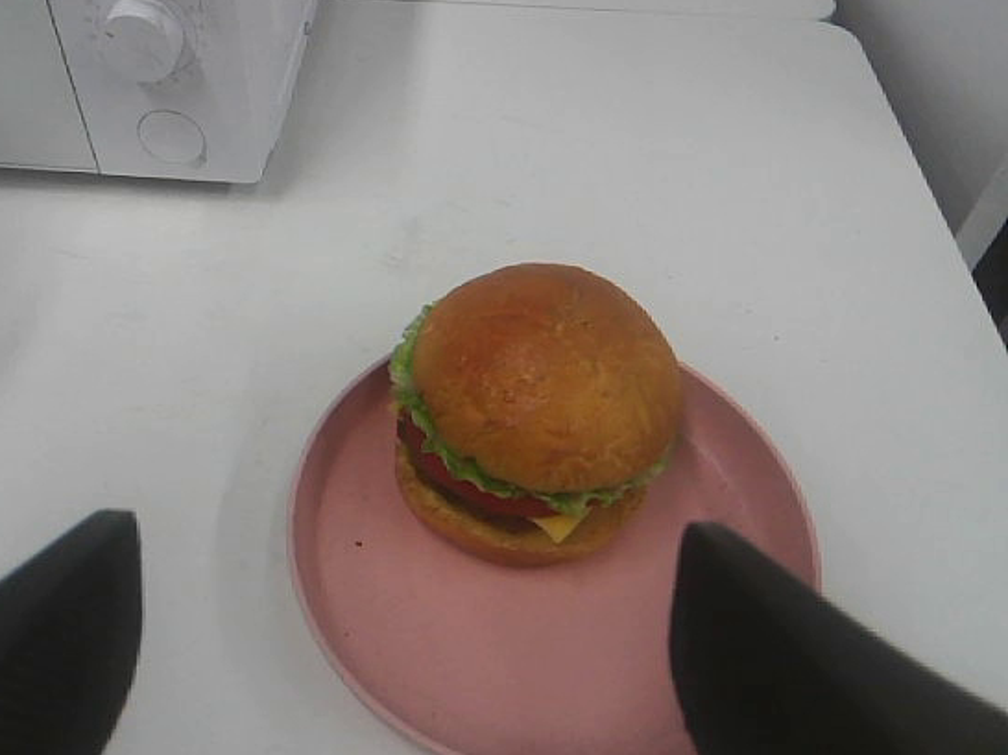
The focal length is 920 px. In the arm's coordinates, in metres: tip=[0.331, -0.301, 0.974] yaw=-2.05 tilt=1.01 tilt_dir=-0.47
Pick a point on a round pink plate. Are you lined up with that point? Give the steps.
Round pink plate: at (545, 661)
Where the gripper would land if it went straight down: below the picture
Offset right in the picture ≈ 0.048 m
Offset up in the picture ≈ 0.064 m
Picture right, in the arm's axes = (cos(yaw), sin(yaw)) = (cos(-2.05), sin(-2.05)) = (-0.461, -0.887)
Picture up, in the arm's axes = (-sin(yaw), cos(yaw)) = (0.887, -0.461)
Move = offset right · picture right + offset up · picture up = 0.048 · (-0.461, -0.887) + 0.064 · (0.887, -0.461) = (0.035, -0.072) m
Goal = tip + move = (0.331, -0.301) + (0.035, -0.072) = (0.366, -0.373) m
Distance to move = √(0.035² + (-0.072)²) = 0.080 m
Lined up (within 0.02 m)? 0.080 ≥ 0.02, so no
